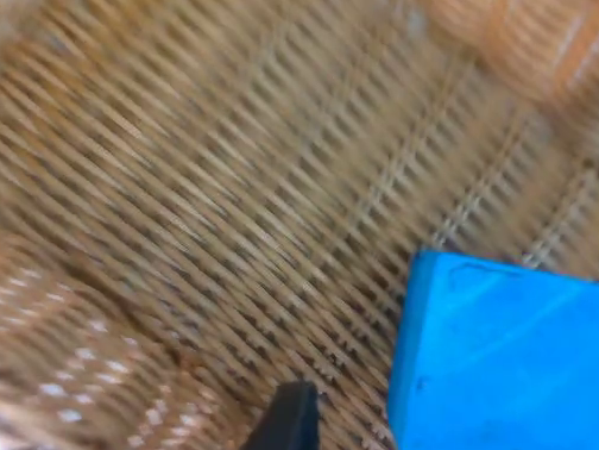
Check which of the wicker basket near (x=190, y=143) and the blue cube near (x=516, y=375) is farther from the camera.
the wicker basket

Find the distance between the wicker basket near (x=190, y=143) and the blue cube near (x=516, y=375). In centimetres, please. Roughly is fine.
around 12 cm

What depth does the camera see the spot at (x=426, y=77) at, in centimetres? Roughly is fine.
around 22 cm

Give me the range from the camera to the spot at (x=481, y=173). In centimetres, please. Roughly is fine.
around 22 cm

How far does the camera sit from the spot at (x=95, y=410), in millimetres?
around 199 mm

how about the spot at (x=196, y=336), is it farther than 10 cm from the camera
yes

